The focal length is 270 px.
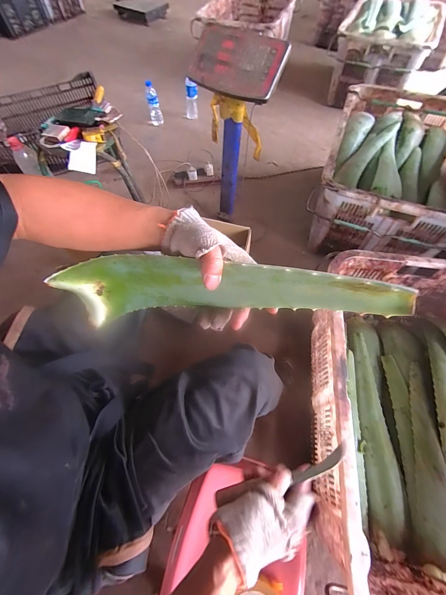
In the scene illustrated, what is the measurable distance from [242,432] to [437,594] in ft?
1.791

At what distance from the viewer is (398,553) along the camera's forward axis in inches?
24.57

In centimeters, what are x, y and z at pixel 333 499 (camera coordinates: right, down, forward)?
(22.2, 40.1, 55.0)

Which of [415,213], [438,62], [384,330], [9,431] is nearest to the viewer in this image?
[9,431]

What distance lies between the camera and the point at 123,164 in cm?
96.2

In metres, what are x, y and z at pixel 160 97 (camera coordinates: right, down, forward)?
(-0.400, -1.298, 1.679)

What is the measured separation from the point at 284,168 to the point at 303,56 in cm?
116.8

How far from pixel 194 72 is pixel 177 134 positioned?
898 millimetres

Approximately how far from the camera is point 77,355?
472 millimetres

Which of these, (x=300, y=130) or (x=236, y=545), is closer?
(x=236, y=545)

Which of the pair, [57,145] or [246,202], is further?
[246,202]

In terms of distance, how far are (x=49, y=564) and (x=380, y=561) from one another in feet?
2.432

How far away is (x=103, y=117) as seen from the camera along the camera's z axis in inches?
35.85

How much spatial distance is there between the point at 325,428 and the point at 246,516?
0.399 metres

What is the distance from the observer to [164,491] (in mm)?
401

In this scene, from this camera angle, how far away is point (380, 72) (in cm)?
140.5

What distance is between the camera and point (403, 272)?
2.286 ft

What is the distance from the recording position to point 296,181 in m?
1.323

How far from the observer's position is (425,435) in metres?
0.736

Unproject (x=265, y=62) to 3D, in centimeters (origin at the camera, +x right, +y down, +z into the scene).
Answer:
(10.6, -59.2, 64.7)

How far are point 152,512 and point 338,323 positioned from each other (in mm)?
471

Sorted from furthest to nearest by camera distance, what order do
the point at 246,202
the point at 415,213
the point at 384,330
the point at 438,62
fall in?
the point at 438,62, the point at 246,202, the point at 384,330, the point at 415,213

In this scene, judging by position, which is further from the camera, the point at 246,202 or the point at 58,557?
the point at 246,202
